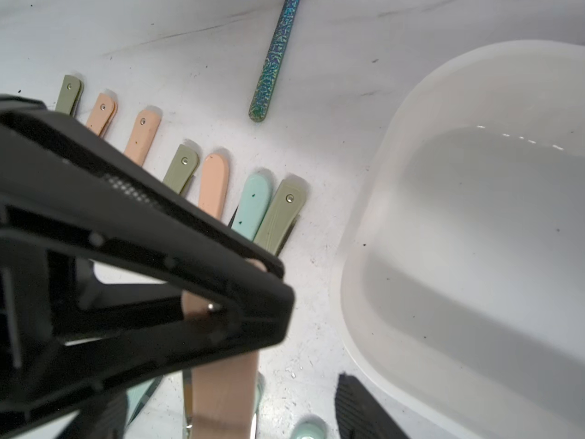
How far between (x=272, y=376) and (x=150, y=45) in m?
0.29

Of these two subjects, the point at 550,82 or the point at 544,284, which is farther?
the point at 544,284

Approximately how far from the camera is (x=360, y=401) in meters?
0.09

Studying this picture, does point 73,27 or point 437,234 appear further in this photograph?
point 73,27

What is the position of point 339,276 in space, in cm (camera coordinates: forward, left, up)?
(17.2, -2.3, -2.8)

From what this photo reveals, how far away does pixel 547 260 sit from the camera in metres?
0.21

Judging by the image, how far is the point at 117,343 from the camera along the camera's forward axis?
0.251 ft

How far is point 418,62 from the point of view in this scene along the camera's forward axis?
0.23 metres

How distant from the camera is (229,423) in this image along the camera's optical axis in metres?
0.09

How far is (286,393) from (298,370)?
1.9 centimetres

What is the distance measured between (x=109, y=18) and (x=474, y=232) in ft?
1.19

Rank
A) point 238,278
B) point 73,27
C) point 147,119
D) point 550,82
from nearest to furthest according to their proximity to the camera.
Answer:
point 238,278 < point 550,82 < point 147,119 < point 73,27

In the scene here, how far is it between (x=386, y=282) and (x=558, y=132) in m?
0.13

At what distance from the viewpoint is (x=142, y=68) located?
0.28m

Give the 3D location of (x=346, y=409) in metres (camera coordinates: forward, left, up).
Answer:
(0.092, -0.014, -0.050)

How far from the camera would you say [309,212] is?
0.24 metres

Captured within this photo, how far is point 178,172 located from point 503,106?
0.741 feet

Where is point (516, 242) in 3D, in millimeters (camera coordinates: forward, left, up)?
(217, -130, -13)

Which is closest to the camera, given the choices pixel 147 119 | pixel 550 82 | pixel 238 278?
pixel 238 278

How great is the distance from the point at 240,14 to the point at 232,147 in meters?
0.11

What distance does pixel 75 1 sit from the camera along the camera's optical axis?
0.29m

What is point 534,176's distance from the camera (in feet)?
0.72

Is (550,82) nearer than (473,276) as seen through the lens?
Yes
